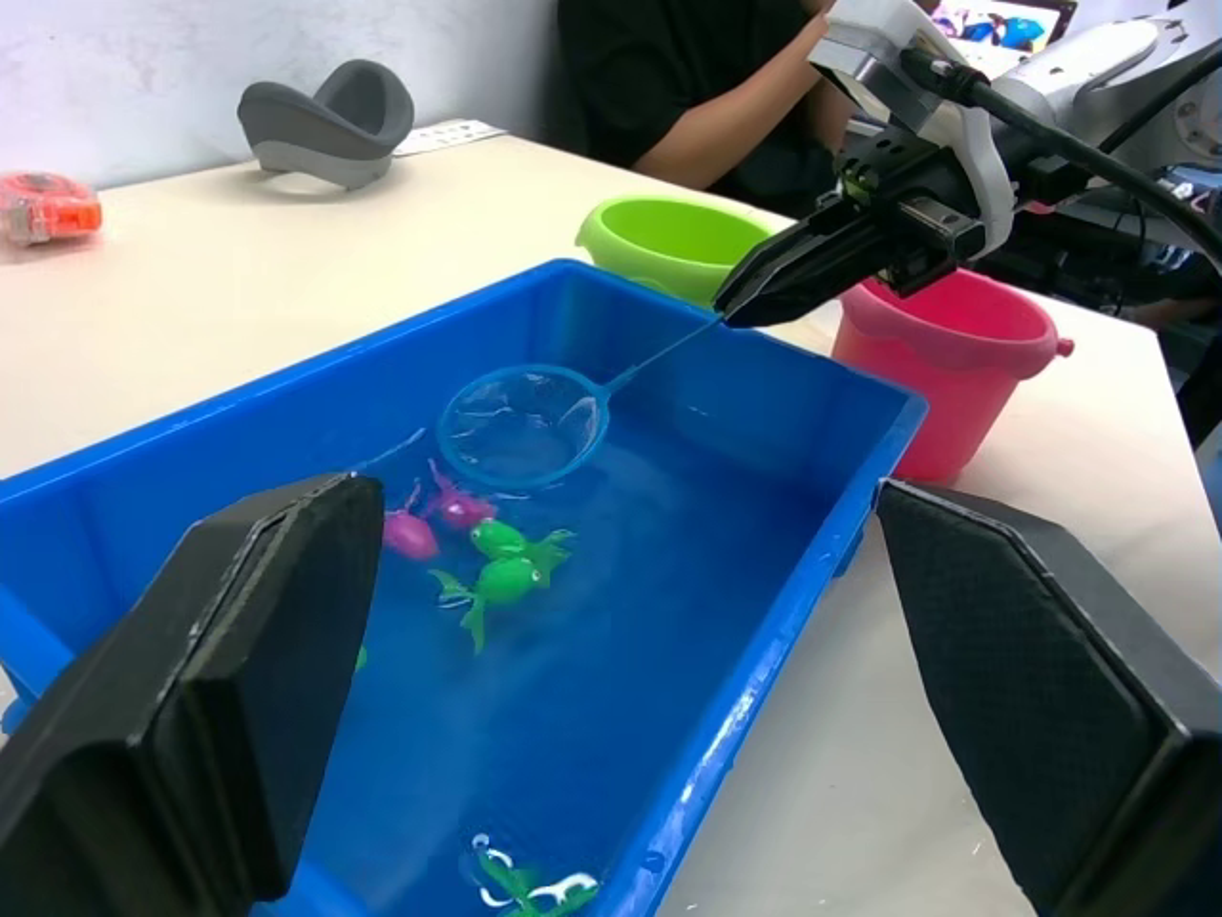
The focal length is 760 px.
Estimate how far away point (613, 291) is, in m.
0.390
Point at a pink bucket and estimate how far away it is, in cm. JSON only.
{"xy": [961, 342], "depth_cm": 34.4}
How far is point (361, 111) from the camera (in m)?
0.715
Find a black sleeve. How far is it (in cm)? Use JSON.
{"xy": [617, 42], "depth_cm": 91.4}
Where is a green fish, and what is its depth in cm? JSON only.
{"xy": [493, 535], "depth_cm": 30.2}
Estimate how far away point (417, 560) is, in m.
0.297
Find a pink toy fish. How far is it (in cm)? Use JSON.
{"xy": [461, 507], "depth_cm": 32.3}
